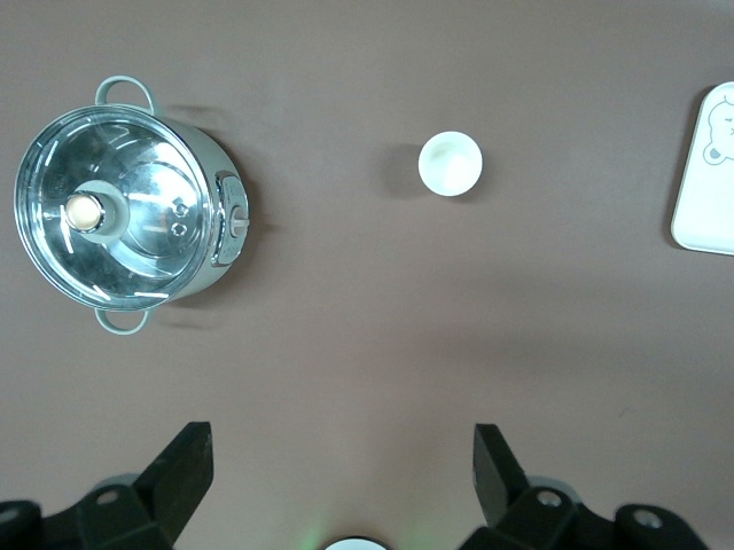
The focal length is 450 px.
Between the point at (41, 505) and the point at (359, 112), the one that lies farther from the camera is the point at (41, 505).
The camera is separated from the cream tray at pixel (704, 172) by 0.601 m.
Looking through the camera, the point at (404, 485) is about 0.705 m away.
